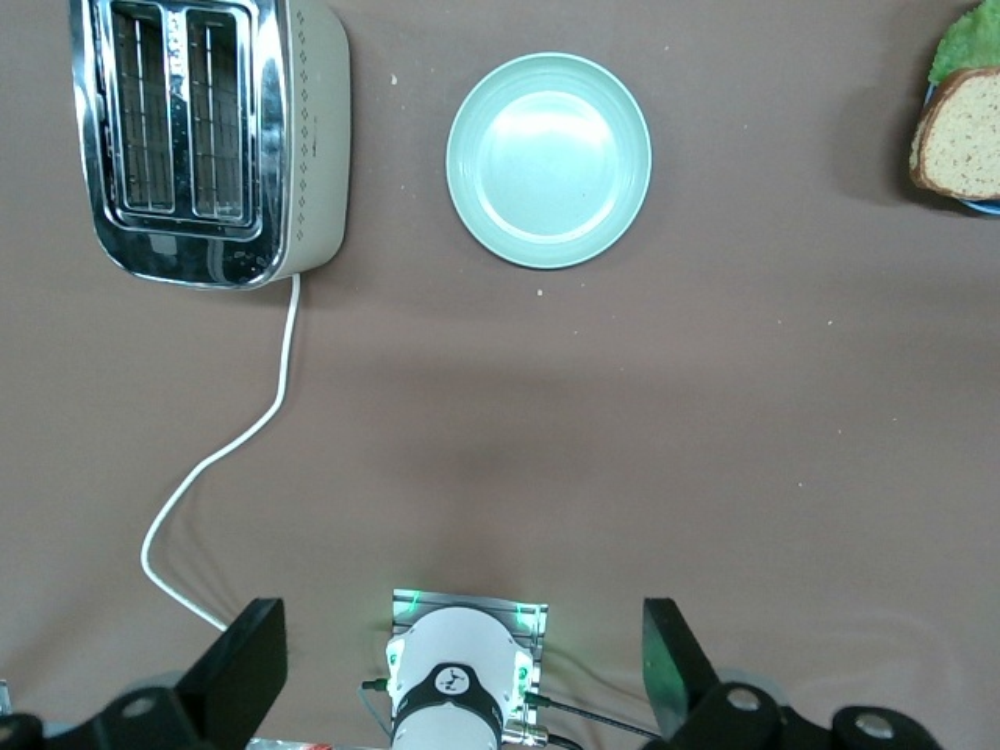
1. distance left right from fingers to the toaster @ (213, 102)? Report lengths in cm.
Probably 21.0 cm to the left.
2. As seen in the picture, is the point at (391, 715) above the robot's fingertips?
No.
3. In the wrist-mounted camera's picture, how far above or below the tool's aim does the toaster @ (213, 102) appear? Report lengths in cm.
Go 24.6 cm up.
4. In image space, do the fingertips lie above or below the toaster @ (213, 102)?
In the shot, the fingertips are below the toaster @ (213, 102).
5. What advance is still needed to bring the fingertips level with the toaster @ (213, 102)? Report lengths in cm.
31.0 cm forward.
